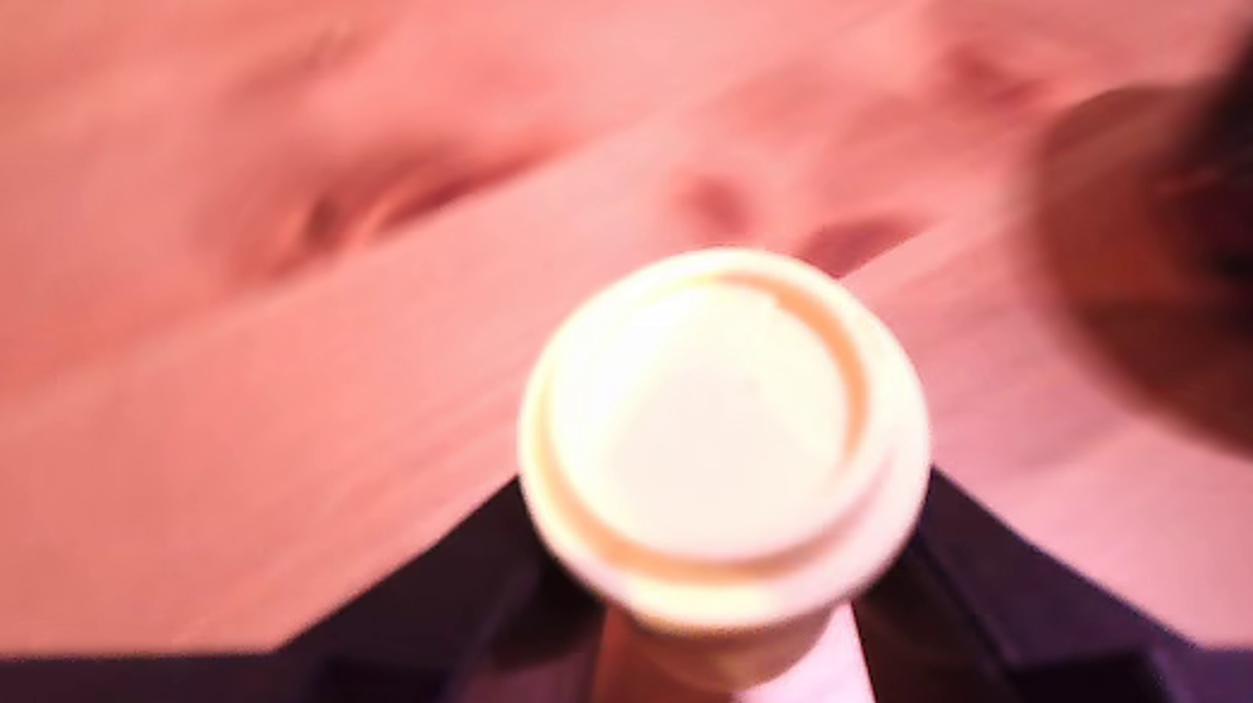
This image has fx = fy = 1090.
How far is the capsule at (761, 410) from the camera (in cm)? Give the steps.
True size ≈ 3.1 cm
Opposite edges: (586, 586), (864, 308)
Apparent size = sqrt((864 - 586)^2 + (586 - 308)^2) = 393 px
Depth = focal length * true size / apparent size = 1090 * 3.1 / 393 = 8.6 cm
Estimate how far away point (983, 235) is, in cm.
19.5
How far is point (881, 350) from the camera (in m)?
0.087
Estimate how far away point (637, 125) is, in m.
0.199
